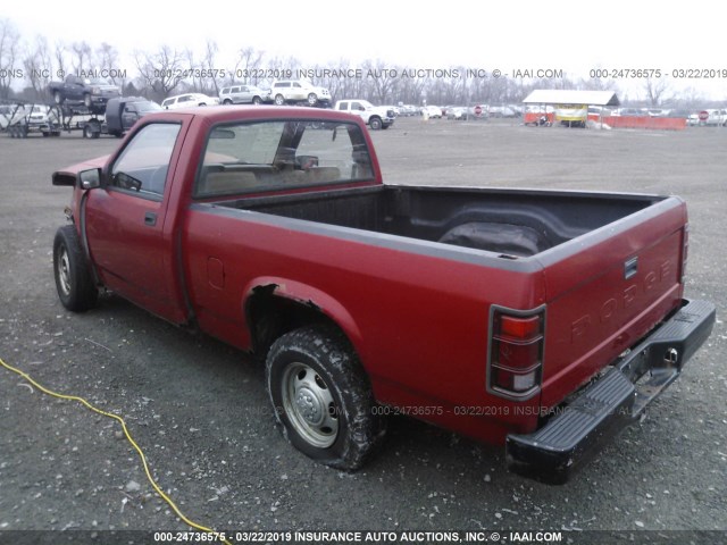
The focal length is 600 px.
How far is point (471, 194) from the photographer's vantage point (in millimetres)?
4324

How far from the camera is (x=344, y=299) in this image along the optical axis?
2711mm

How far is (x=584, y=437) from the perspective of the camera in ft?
7.60

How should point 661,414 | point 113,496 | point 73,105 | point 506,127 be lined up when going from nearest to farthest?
point 113,496 < point 661,414 < point 73,105 < point 506,127

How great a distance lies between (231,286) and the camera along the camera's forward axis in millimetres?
3338

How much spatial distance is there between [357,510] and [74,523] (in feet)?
4.20

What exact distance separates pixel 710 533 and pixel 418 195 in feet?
9.31

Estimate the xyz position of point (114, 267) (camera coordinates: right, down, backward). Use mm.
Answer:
(-1846, -38, -4469)

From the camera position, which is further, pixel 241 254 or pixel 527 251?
pixel 527 251

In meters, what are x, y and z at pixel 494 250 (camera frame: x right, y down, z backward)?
(0.88, -0.15, -4.04)

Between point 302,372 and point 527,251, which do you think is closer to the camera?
point 302,372

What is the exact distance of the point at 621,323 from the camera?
9.42 feet

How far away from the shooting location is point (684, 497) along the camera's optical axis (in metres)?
2.86

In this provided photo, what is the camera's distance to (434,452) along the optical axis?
3268 mm

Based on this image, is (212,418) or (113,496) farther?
(212,418)

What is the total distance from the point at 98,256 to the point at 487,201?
299 cm

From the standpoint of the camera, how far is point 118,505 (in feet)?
9.36

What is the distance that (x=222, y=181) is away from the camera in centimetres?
385

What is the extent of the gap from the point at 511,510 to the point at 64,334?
377 centimetres

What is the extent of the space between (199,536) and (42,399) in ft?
5.87

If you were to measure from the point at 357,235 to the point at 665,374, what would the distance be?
1768 millimetres

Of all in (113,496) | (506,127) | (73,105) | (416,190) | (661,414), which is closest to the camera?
(113,496)

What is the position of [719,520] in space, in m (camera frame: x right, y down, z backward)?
(1.60, 1.12, -2.72)
